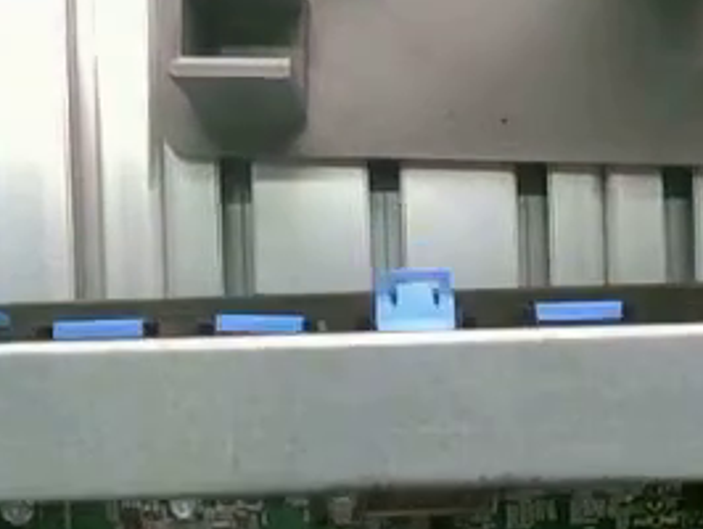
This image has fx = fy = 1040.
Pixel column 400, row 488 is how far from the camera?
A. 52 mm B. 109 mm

B

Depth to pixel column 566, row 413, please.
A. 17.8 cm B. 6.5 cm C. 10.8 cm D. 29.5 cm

C

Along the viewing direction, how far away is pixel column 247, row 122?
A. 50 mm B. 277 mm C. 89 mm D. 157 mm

B

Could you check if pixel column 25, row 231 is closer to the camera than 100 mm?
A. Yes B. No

B

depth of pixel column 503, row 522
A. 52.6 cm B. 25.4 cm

B

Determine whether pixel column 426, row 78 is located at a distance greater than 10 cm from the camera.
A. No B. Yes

B

